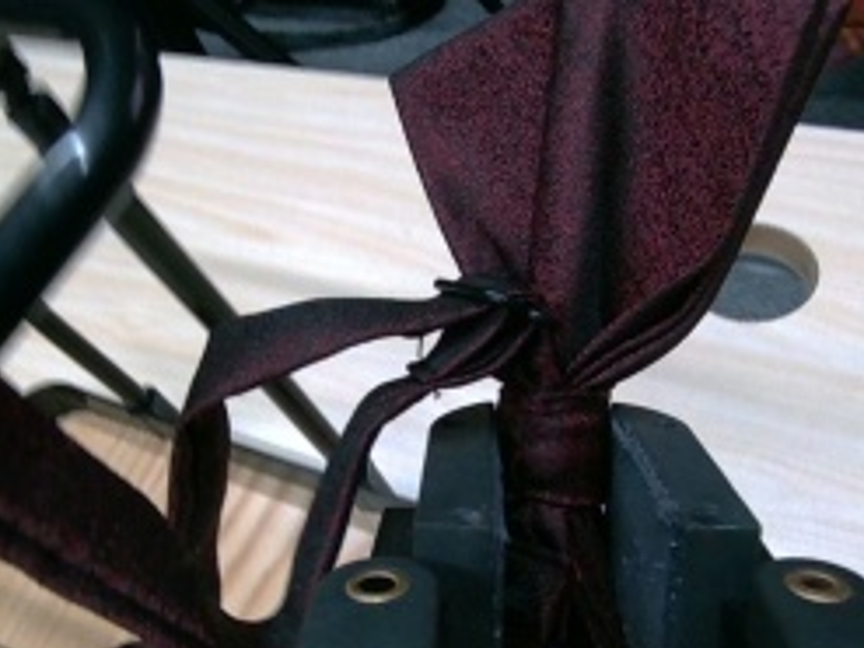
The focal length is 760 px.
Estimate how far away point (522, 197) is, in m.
0.097
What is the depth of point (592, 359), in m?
0.095
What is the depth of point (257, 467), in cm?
27.3
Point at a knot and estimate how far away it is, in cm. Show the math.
Pixel: (554, 422)
Endpoints: (554, 394), (554, 502)
Apparent span = 502 − 394 = 108 px
Actual span ≈ 1.4 cm
Distance = focal length × actual span / apparent span = 760 × 1.4 / 108 = 9.9 cm
